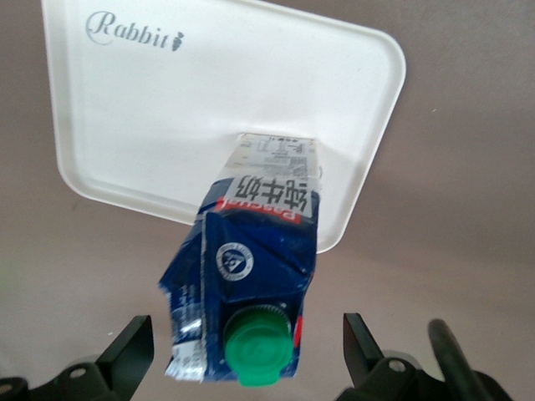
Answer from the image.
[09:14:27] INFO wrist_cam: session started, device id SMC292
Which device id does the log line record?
SMC292
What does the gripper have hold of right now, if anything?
Nothing, its jaws are open
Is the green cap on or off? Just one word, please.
On
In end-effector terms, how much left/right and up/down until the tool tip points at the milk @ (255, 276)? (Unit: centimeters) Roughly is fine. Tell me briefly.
The move is 0 centimeters right and 3 centimeters up.
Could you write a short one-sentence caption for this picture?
A blue and white carton with a green cap rests partly on a white tray, seen from above a gripper.
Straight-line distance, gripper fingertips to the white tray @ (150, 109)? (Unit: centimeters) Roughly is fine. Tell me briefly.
About 22 centimeters from the white tray @ (150, 109).
